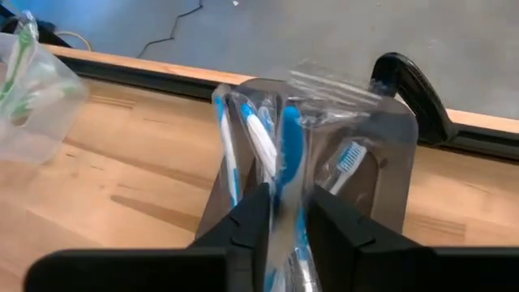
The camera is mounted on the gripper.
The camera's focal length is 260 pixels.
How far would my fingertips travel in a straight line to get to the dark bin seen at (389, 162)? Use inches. 6.2
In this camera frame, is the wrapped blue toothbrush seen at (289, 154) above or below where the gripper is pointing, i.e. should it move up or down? up
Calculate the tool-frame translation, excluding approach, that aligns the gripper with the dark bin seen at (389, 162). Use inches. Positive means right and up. (3.9, -1.6)
